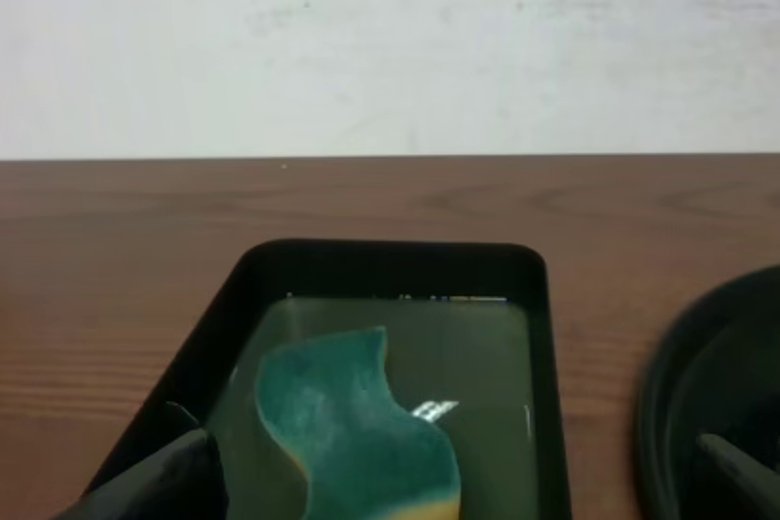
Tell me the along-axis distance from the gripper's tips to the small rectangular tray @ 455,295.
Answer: 10.8 inches.
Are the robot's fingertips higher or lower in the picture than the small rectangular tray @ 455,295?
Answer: Lower.
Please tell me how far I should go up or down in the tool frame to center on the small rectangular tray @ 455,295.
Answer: 5.2 inches down.
